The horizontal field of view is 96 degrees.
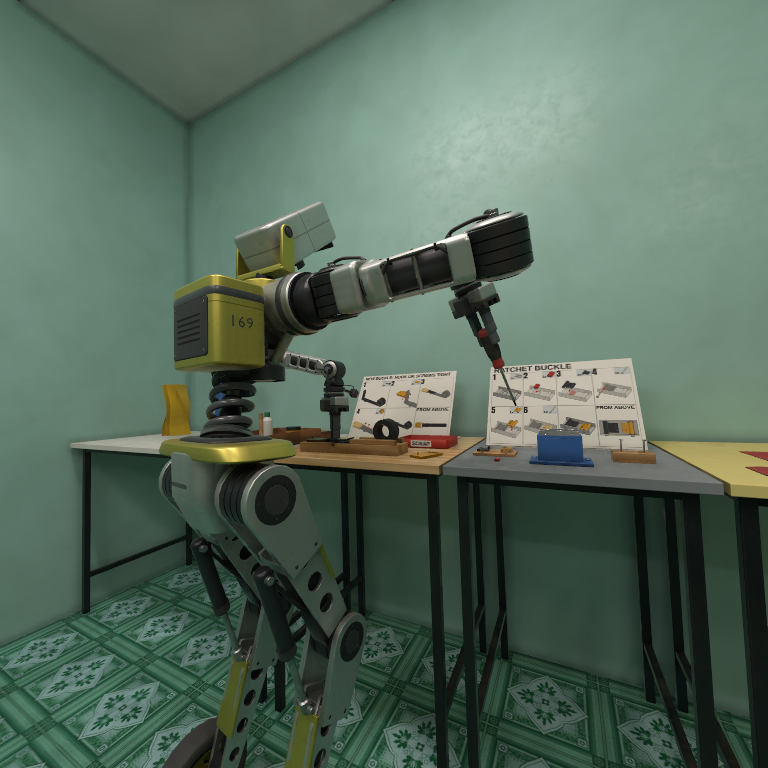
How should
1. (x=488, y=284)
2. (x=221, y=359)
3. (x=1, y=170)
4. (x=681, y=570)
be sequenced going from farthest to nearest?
(x=1, y=170) > (x=681, y=570) > (x=488, y=284) > (x=221, y=359)

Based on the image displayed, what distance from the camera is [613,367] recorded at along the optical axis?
1070mm

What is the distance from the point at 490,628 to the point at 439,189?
179.3 cm

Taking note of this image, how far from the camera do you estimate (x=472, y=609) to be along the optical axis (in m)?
0.82

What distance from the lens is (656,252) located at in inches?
44.57

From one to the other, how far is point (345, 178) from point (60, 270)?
143.0 centimetres

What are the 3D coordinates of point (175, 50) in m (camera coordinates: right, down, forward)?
(-1.081, -1.729, 1.787)

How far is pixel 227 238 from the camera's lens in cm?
206.5

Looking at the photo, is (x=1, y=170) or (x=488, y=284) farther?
(x=1, y=170)

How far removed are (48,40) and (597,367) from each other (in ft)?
9.26

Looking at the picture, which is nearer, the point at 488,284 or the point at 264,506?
the point at 264,506

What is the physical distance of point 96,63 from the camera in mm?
1813

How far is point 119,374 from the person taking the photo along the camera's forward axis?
6.038 feet

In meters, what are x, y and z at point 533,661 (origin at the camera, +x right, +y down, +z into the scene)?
(0.539, 1.001, 1.244)

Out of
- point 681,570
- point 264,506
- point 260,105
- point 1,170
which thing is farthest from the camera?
point 260,105

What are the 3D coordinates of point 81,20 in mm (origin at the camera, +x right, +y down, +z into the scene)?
(-1435, -1724, 1635)

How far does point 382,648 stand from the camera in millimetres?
1332

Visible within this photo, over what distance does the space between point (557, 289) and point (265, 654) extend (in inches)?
55.86

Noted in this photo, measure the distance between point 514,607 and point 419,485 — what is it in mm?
560

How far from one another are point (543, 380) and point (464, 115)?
3.800ft

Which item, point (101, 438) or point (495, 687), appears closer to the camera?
point (495, 687)

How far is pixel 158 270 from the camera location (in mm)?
2049

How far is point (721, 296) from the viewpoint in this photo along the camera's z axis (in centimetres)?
105.7
